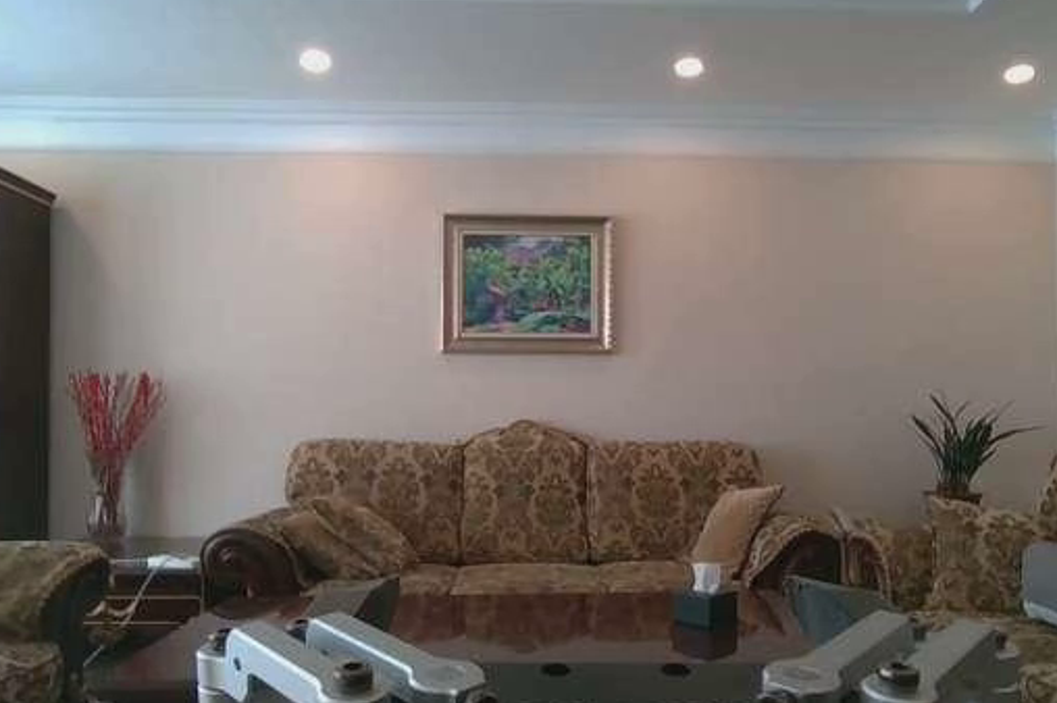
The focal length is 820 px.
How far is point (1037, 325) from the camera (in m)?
3.978
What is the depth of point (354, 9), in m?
2.953
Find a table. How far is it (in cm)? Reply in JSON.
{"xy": [523, 625], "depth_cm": 215.4}
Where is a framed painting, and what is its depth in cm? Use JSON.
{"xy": [527, 281], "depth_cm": 386.9}
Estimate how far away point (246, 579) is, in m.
2.871
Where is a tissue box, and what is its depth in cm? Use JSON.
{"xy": [708, 604], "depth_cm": 206.4}
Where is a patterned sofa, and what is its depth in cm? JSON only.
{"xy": [523, 504], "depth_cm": 352.6}
